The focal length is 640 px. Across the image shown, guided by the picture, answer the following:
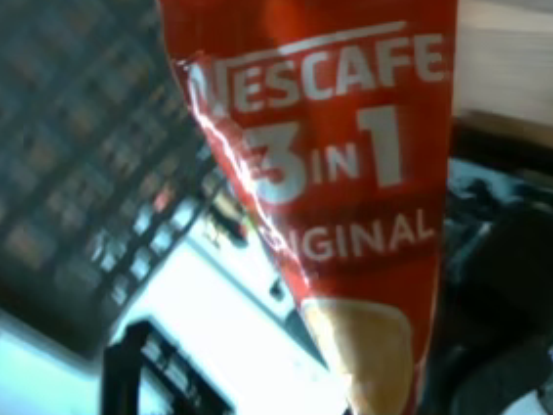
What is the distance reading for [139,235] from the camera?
0.423m

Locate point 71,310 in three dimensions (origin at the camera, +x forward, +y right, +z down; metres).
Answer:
(0.410, -0.120, 0.061)

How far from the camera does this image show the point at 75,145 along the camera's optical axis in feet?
1.242

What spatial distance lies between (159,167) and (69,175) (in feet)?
0.175

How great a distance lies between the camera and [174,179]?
0.423 metres

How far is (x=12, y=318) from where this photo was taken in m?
0.388

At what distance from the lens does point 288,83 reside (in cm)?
7.0

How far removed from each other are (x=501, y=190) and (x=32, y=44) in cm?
26.5

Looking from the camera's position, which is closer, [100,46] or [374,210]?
[374,210]

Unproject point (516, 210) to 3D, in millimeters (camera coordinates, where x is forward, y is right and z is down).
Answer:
(315, 125, 2)

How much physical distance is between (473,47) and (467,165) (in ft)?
0.255

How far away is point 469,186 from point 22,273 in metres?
0.265

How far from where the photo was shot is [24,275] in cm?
38.6

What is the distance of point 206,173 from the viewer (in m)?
0.436

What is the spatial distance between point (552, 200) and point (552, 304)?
0.057m

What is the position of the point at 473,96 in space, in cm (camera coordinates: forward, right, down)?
(36.0, 11.7, -6.5)

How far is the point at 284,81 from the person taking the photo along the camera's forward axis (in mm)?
70

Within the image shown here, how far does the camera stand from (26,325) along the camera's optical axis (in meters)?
0.395

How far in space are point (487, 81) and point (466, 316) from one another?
0.437ft
